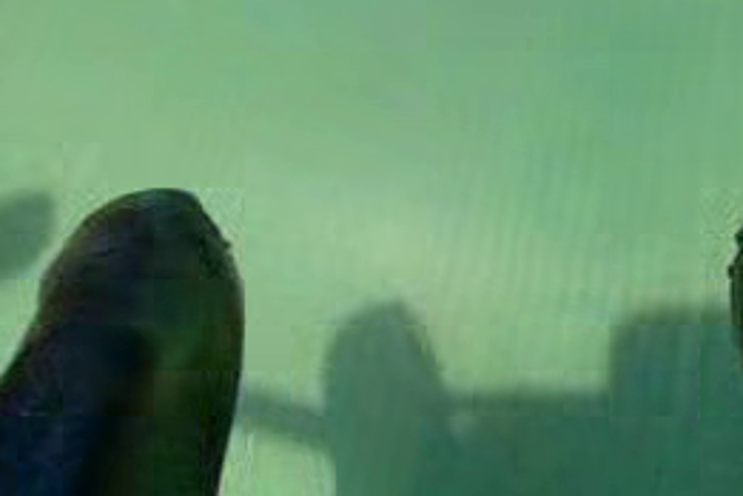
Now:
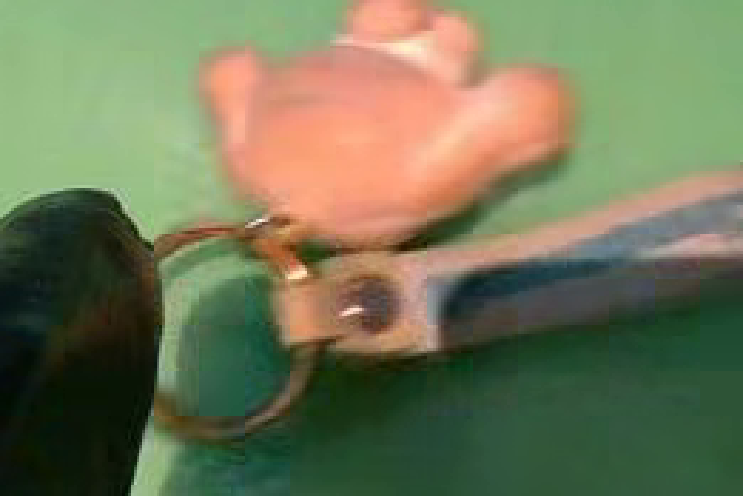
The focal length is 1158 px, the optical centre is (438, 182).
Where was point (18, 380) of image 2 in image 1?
on the gripper
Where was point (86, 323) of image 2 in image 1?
on the gripper
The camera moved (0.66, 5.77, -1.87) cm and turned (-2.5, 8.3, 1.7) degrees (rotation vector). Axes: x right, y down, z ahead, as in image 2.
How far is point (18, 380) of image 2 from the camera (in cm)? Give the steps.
Same point in image 1: it moves with the camera, so can't triangulate
Estimated depth ~ 7.0 cm
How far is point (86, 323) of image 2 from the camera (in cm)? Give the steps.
Same point in image 1: it moves with the camera, so can't triangulate
Estimated depth ~ 8.0 cm
